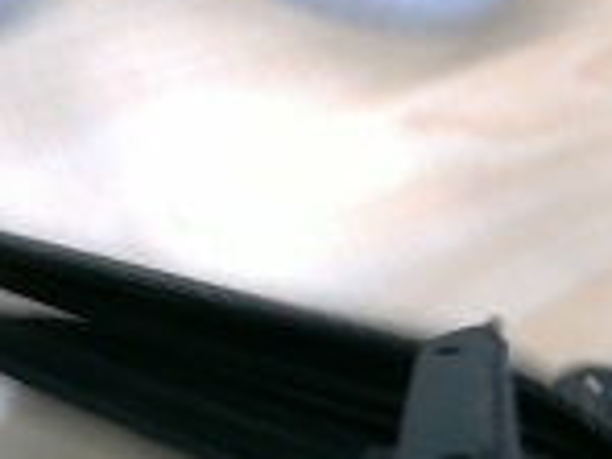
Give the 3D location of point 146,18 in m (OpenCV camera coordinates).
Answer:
(-0.040, -0.056, 0.266)

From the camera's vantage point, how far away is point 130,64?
256 mm

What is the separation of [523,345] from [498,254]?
30mm

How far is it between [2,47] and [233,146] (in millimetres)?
58

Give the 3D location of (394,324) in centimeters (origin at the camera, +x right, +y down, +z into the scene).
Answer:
(2.5, 2.6, 24.9)

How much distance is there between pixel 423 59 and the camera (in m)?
0.300

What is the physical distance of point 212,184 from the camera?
249 millimetres

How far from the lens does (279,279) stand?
24.2 centimetres

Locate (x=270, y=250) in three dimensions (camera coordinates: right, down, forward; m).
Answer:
(-0.008, 0.006, 0.246)

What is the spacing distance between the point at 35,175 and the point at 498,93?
153mm

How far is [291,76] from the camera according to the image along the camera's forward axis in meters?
0.276

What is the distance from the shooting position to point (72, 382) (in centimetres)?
15.9

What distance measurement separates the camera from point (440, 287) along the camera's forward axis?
10.29 inches

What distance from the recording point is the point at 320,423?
146mm

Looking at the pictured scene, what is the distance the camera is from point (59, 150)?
0.777ft
